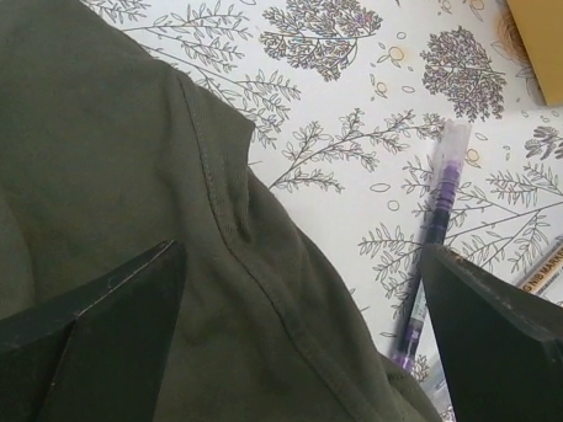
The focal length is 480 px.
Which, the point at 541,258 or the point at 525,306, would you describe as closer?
the point at 525,306

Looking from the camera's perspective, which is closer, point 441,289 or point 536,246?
point 441,289

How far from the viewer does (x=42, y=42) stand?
179 mm

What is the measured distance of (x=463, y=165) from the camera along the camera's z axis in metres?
0.252

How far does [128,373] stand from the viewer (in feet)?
0.358

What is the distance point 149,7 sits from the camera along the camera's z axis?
236 mm

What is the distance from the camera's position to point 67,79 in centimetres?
18.0

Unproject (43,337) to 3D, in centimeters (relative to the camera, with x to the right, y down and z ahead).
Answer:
(-3.7, 2.0, 7.8)

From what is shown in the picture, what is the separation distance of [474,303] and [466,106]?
0.656 ft

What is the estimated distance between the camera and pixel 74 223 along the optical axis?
0.176m

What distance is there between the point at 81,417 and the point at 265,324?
0.093 meters

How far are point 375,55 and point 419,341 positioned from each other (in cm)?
15.4

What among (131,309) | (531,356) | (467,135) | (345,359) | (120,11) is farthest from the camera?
(467,135)

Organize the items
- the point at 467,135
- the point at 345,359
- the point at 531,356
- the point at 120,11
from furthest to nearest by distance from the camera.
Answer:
the point at 467,135, the point at 120,11, the point at 345,359, the point at 531,356

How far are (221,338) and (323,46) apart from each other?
0.536 feet

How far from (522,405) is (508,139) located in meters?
0.229

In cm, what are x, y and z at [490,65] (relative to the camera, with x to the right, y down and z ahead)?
(12.9, -8.9, 28.7)

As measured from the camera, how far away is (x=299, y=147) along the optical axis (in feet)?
0.782

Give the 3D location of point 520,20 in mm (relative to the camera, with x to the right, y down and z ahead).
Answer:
(152, -121, 293)

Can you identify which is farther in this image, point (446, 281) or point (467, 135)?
point (467, 135)

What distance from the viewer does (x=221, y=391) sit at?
171 mm

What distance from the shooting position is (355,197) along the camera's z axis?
0.786 feet

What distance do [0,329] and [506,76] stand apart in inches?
11.64
